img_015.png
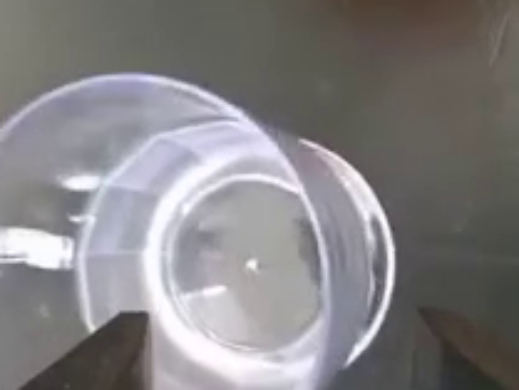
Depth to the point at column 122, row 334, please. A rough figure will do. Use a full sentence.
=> Along the camera's viewing axis, the point at column 122, row 334 is 9 cm out.
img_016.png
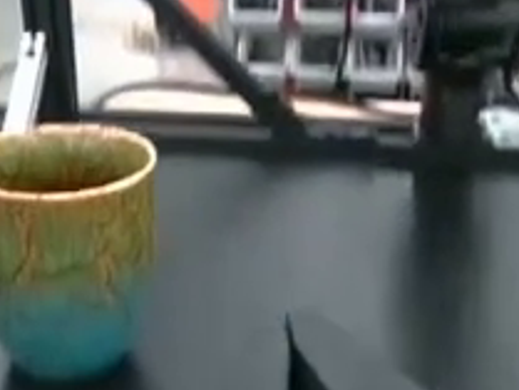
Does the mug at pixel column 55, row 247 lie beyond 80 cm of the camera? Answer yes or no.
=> no
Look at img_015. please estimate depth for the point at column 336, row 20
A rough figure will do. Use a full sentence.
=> Looking through the camera, the point at column 336, row 20 is about 20 cm away.
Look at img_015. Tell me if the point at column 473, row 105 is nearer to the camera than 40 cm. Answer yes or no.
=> yes
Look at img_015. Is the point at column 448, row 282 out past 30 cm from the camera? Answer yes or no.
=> no
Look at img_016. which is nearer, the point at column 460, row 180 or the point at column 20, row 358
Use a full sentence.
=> Between the point at column 20, row 358 and the point at column 460, row 180, the nearer to the camera turns out to be the point at column 20, row 358.
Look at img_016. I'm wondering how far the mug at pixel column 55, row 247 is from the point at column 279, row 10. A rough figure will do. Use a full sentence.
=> The straight-line distance between the point at column 279, row 10 and the mug at pixel column 55, row 247 is 197 cm.
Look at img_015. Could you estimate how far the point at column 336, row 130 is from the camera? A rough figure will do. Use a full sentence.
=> The point at column 336, row 130 appears at a camera distance of 20 cm.
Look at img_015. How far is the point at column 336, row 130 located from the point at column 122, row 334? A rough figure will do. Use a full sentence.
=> The estimated distance from the point at column 122, row 334 to the point at column 336, row 130 is 12 cm.
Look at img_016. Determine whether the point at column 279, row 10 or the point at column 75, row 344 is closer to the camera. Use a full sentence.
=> Of the point at column 279, row 10 and the point at column 75, row 344, nearest the camera position is the point at column 75, row 344.
